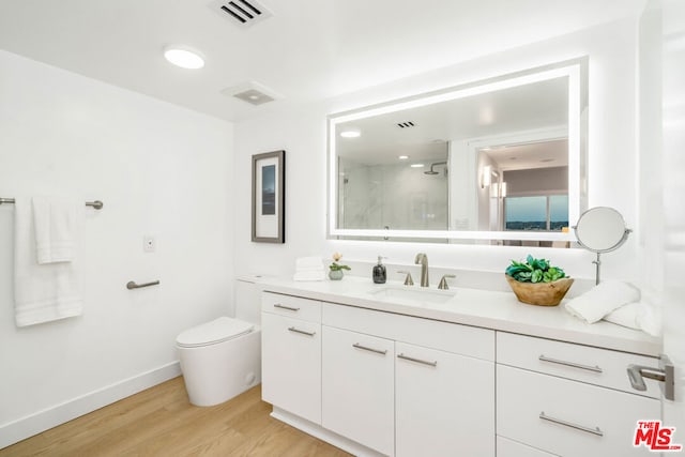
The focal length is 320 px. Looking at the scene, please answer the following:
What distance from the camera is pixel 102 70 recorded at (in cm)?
200

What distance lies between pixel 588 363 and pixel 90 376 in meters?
2.79

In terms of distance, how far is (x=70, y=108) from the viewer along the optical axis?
2.03 m

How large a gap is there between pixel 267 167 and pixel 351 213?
93cm

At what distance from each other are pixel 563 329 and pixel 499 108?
4.18ft

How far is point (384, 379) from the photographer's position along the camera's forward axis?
1.56 m

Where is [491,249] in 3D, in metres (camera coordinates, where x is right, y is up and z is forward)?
(0.88, -0.13, 1.86)

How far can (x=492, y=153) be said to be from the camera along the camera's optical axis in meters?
1.86

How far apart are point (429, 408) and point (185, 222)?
2305mm

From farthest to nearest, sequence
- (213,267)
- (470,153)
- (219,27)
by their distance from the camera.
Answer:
(213,267)
(470,153)
(219,27)

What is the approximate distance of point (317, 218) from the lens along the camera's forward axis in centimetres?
253

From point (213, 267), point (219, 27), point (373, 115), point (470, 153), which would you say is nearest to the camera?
point (219, 27)

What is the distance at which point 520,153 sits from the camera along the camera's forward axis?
69.9 inches

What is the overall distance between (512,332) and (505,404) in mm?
290

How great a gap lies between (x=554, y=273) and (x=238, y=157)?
269cm

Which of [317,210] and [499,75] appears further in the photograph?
[317,210]

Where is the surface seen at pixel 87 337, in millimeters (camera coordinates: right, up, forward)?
(-1696, -725, 2105)

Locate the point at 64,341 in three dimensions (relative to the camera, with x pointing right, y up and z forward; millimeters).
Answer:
(-1756, -717, 2004)

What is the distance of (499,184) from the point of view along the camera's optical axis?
5.97ft

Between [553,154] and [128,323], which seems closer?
[553,154]

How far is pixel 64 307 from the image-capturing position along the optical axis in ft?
6.34

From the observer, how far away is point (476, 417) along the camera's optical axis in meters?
1.32

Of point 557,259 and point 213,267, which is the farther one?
point 213,267
